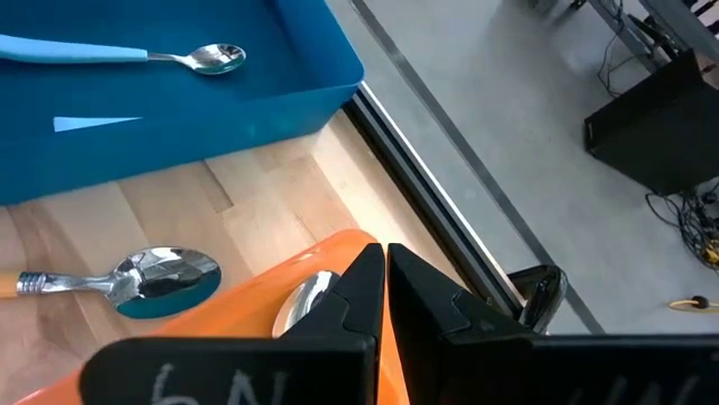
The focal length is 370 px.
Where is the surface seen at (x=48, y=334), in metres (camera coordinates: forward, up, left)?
(0.187, -0.071, 0.160)

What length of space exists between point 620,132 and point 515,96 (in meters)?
0.531

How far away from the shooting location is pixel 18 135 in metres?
0.219

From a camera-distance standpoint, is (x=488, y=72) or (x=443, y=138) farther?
(x=488, y=72)

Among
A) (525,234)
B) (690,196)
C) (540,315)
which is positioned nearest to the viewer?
(540,315)

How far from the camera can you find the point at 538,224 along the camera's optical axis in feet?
5.231

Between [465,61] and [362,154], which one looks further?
[465,61]

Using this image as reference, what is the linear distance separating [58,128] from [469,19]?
7.461 ft

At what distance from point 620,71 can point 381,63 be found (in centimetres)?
178.5

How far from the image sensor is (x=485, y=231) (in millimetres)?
1465

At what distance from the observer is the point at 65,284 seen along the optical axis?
0.632 feet

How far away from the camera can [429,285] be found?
0.255ft

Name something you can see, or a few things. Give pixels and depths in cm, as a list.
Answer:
- silver bowl (306,298): 21.6 cm

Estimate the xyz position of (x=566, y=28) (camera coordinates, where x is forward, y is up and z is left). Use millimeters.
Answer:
(2503, 1166, -1447)

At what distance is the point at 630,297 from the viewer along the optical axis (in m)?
1.616

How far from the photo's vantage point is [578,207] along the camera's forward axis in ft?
5.719

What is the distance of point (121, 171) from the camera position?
22.3 cm

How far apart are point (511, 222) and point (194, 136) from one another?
4.995 feet
